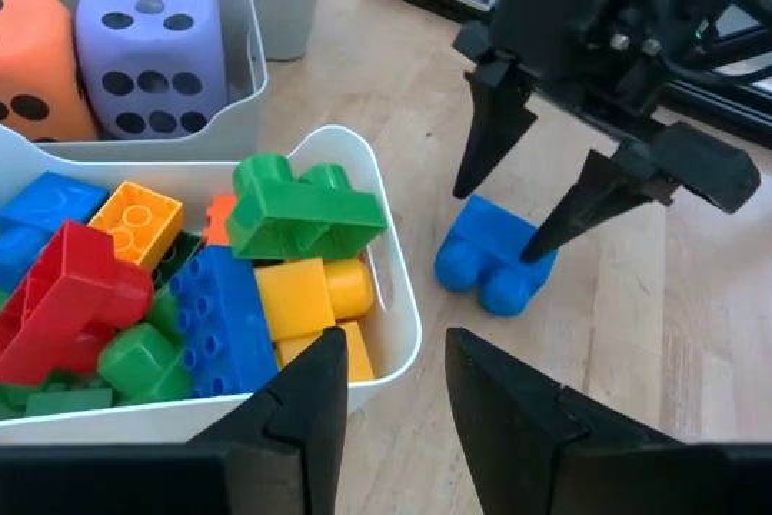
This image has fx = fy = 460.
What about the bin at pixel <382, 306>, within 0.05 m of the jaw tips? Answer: no
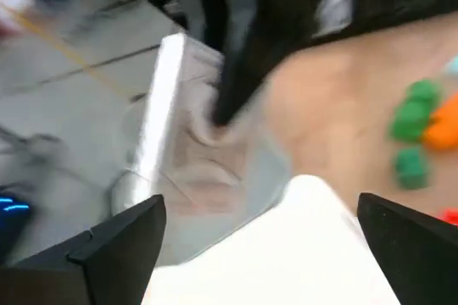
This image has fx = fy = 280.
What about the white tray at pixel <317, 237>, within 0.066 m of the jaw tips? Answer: no
